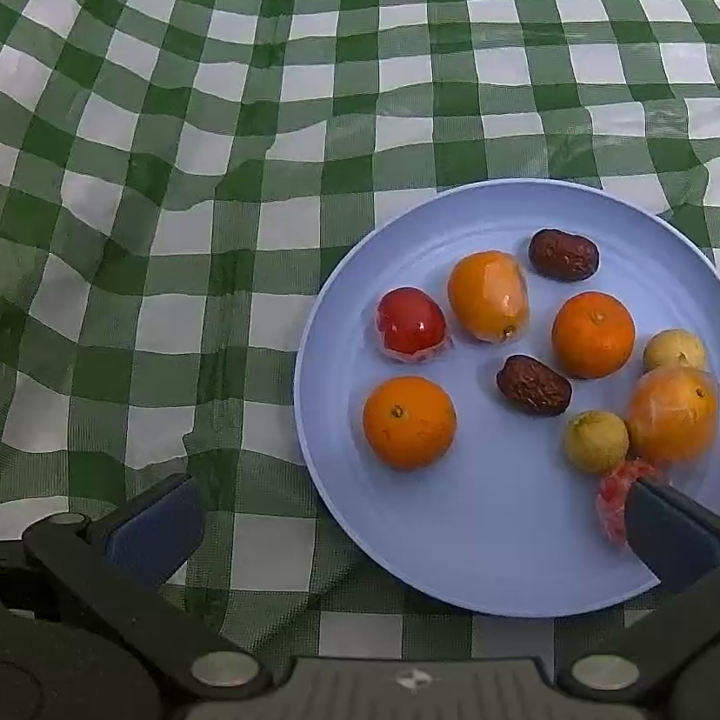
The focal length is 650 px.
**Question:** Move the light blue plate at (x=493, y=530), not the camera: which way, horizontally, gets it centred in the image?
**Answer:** left

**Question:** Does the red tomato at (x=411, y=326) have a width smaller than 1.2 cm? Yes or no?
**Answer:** no

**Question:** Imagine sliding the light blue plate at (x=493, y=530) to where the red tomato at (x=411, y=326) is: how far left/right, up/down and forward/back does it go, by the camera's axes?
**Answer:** left by 3 cm, up by 8 cm, forward by 3 cm

